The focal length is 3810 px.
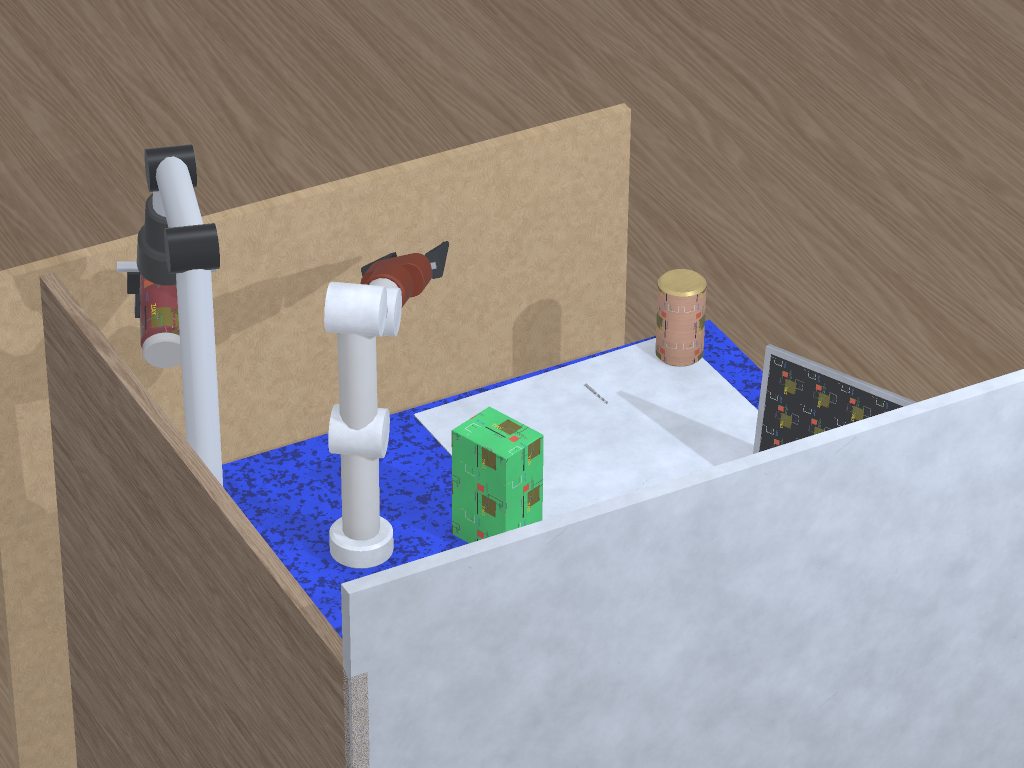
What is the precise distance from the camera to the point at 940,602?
14.766 feet

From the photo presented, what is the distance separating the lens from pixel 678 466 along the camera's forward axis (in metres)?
5.026

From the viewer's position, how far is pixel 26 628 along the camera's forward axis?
17.554 ft

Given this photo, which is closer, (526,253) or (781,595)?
(781,595)

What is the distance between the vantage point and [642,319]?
21.857 feet

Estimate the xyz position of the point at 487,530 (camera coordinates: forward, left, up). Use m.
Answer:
(4.847, 0.031, -0.186)

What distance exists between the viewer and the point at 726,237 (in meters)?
6.881

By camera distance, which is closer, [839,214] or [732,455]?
[732,455]

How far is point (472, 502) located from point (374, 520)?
0.127 m

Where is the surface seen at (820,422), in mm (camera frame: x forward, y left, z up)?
(4867, -394, -49)

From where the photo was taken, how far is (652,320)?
666.0cm

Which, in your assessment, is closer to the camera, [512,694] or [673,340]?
[512,694]

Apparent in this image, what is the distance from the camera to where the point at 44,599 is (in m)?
5.339

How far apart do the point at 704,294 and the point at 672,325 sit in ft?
0.199

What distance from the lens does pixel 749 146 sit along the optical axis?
7141 millimetres

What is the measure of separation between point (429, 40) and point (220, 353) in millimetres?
2301

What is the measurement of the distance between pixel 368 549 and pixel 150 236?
48.5 centimetres
